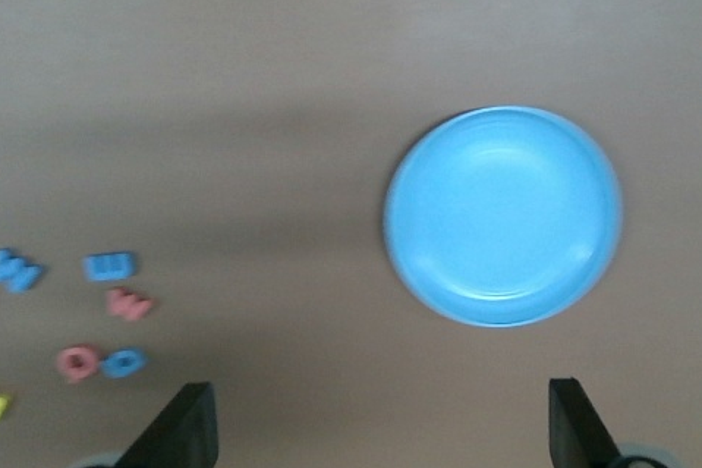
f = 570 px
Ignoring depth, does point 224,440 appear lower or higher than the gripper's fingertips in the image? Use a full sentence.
In the image, point 224,440 appears lower than the gripper's fingertips.

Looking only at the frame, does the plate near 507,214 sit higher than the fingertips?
Yes.

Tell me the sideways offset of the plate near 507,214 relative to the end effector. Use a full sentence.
Seen from the wrist camera, the plate near 507,214 is offset from the fingertips by 0.091 m right.

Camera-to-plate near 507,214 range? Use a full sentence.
The image puts the plate near 507,214 at a depth of 0.505 m.

